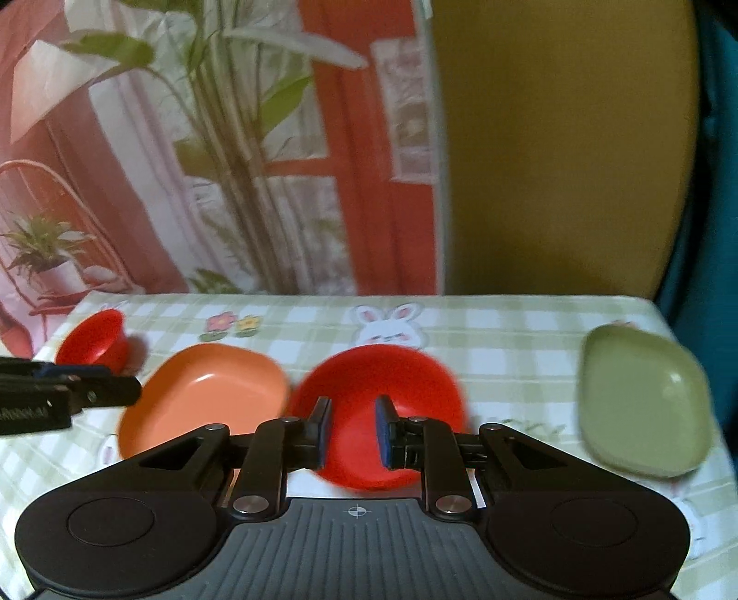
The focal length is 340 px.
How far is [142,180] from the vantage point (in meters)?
0.377

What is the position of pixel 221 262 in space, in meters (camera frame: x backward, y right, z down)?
(-0.472, -0.190, -0.085)

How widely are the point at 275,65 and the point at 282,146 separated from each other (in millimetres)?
93

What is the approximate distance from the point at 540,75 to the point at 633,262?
10.16 inches

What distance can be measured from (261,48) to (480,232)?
336 millimetres

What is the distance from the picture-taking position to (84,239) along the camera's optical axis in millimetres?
457

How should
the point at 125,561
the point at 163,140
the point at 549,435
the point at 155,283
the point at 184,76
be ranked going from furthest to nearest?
1. the point at 155,283
2. the point at 163,140
3. the point at 184,76
4. the point at 549,435
5. the point at 125,561

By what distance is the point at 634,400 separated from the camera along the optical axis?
0.739ft

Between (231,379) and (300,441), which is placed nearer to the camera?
(300,441)

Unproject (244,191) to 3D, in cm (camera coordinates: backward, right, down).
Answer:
(-38.0, -12.9, -15.6)

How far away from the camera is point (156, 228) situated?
1.438 feet

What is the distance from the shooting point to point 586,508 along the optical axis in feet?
0.149

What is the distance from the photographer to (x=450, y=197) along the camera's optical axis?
15.27 inches

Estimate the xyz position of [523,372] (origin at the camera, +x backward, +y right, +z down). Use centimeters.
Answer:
(-28.1, 15.7, 4.7)

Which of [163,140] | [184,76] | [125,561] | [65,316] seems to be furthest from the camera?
[65,316]

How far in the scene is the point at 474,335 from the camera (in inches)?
12.95

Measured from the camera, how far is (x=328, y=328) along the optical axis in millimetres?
371

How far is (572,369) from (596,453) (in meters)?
0.091

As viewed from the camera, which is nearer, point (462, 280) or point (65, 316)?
point (462, 280)

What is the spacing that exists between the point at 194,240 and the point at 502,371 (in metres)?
0.429

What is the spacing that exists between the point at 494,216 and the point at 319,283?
0.246 meters

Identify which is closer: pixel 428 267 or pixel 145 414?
pixel 145 414

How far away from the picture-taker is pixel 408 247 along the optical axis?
385 mm
